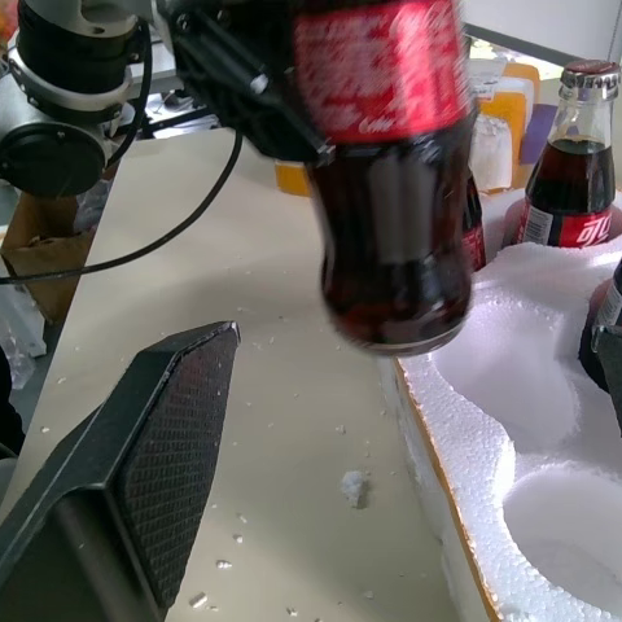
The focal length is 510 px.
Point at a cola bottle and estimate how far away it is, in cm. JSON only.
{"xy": [569, 195], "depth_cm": 27.9}
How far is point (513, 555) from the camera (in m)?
0.163
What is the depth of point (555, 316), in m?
0.257
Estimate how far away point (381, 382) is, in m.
0.333
